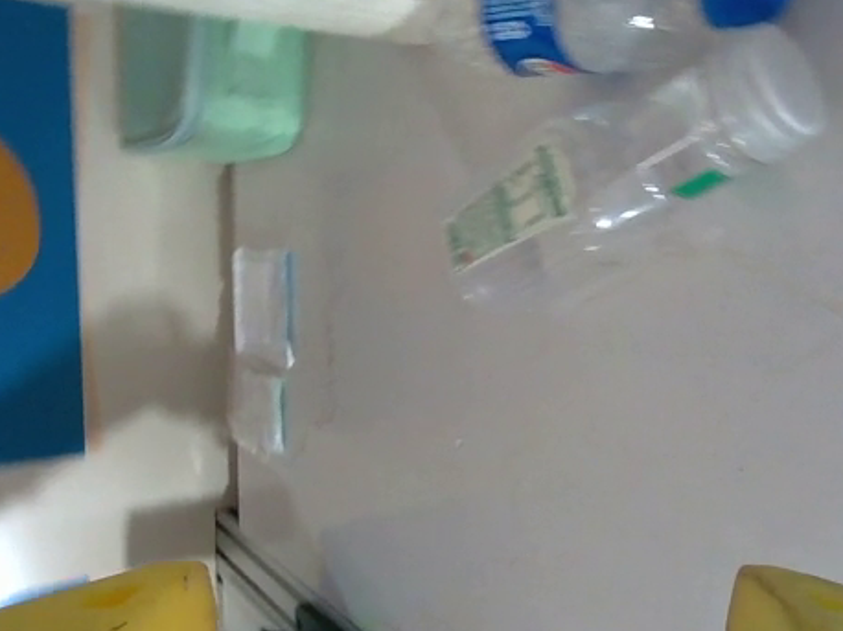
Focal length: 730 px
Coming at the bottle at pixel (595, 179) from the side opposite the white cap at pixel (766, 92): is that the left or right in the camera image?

left

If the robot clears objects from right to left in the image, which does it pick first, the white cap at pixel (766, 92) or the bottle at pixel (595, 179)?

the white cap

